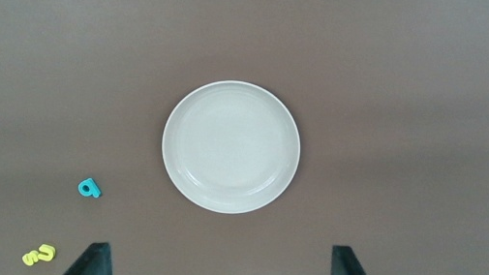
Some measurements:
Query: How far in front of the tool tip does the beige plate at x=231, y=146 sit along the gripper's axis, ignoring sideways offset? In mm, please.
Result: Looks like 395 millimetres.
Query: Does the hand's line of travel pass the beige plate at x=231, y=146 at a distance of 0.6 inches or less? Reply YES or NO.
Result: NO
